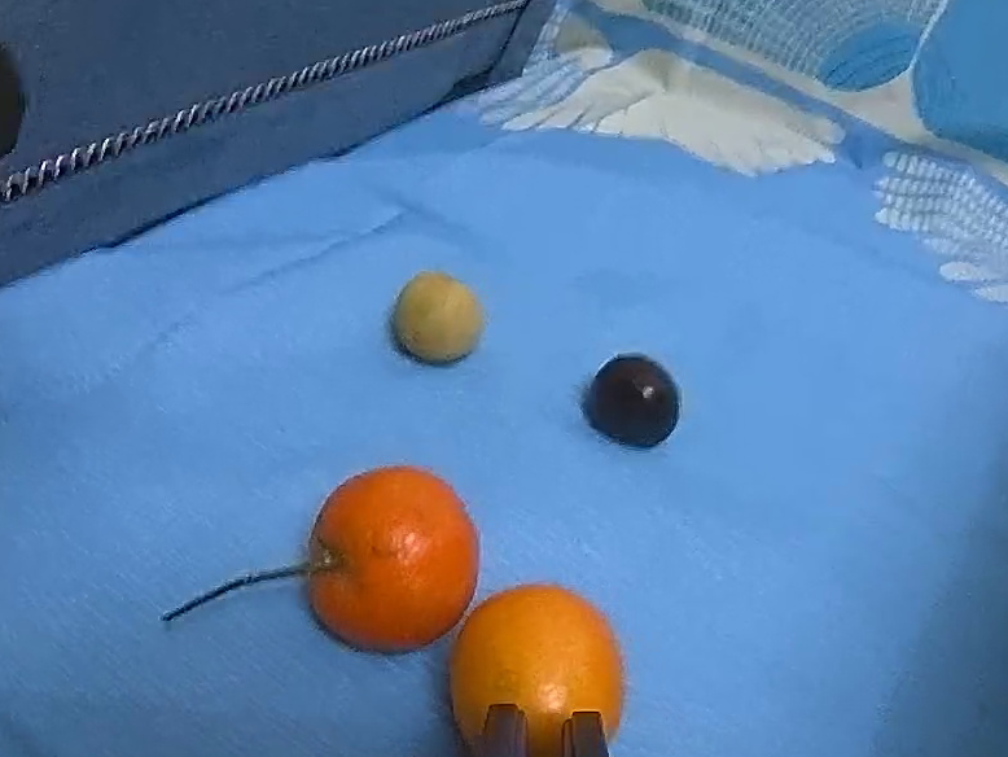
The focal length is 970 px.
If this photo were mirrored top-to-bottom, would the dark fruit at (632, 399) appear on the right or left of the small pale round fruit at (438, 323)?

right

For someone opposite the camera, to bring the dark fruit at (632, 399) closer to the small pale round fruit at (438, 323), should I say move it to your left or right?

right

